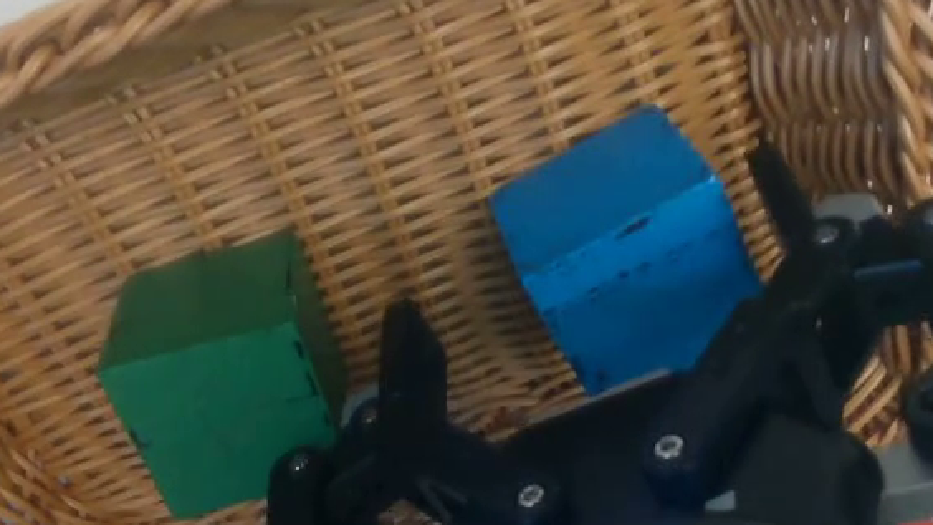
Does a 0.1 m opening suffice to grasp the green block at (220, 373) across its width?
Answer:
yes
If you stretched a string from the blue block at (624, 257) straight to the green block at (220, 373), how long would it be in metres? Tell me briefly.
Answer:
Around 0.101 m.
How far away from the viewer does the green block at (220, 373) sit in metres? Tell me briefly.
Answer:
Maybe 0.244 m.
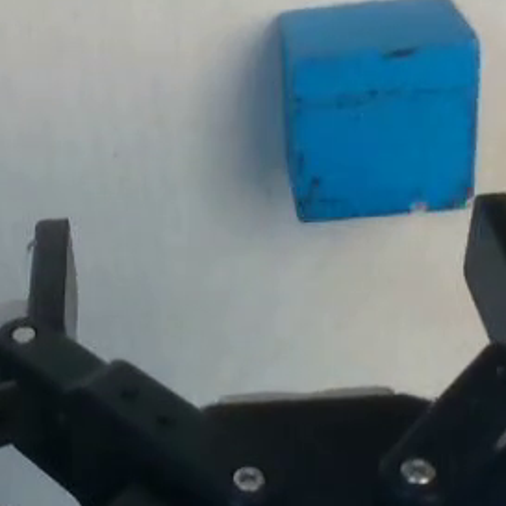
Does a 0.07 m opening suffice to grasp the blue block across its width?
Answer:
yes
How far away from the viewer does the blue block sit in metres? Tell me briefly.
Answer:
Maybe 0.308 m.
